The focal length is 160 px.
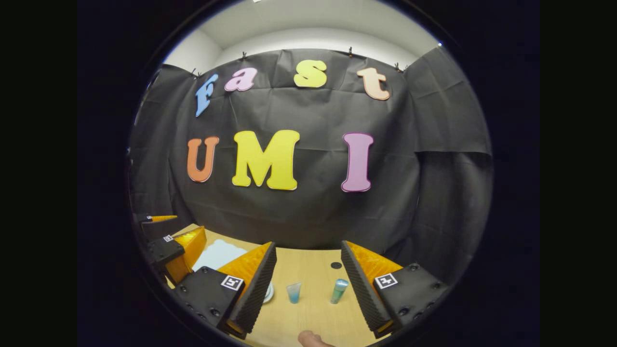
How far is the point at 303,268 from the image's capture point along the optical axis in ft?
2.157

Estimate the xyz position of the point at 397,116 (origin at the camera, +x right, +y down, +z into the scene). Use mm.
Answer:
(538, -471, 727)

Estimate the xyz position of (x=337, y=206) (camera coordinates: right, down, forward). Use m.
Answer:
(0.161, 0.102, 0.783)

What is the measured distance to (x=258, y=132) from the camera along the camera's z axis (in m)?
0.760

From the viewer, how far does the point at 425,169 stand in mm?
772

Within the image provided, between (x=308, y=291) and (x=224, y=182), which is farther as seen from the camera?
(x=224, y=182)

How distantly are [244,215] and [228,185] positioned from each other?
0.696ft

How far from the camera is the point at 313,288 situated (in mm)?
517

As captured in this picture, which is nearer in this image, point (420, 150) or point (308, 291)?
point (308, 291)

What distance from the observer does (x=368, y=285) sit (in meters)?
0.071

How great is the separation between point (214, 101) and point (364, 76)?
3.214 ft

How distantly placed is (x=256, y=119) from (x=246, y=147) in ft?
0.591

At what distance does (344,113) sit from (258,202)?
27.17 inches

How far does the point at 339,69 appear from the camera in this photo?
68.9cm

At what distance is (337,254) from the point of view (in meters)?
0.797

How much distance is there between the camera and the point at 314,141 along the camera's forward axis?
74.6cm

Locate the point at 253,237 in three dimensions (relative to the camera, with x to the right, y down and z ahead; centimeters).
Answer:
(-30.2, 32.8, 84.4)

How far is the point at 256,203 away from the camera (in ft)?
2.621

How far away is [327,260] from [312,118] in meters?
0.830

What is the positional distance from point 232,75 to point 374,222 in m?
1.385
